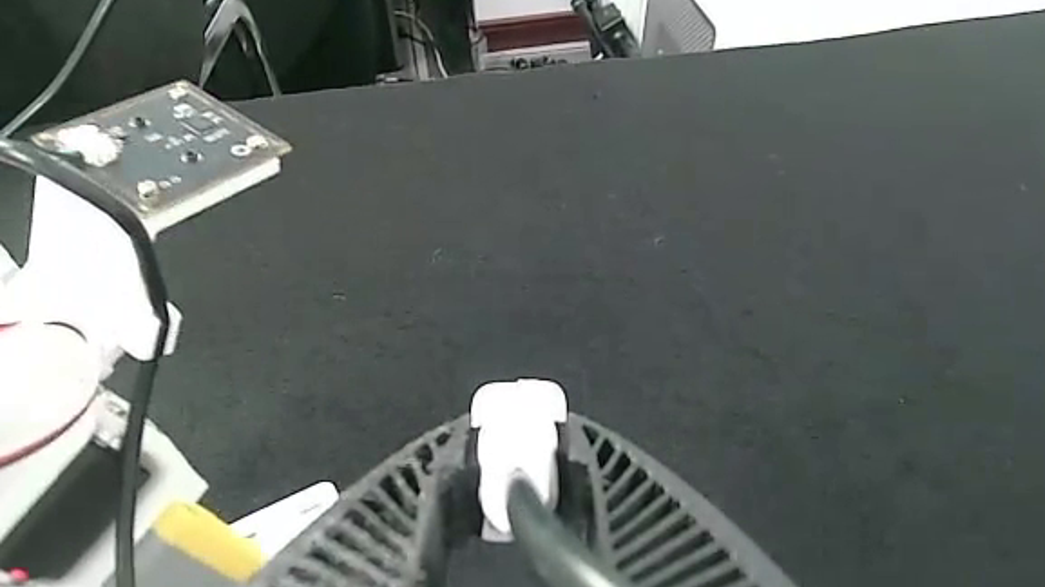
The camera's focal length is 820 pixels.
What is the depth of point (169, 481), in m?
0.193
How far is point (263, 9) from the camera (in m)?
0.881
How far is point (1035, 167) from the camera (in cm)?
38.4
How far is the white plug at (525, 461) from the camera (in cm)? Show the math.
Actual size ≈ 1.2 cm
Edges: (475, 461), (556, 461)
Size in the image = 556 − 475 = 81 px
Distance from the camera = focal length × actual size ÷ size in the image = 820 × 1.2 ÷ 81 = 12.1 cm
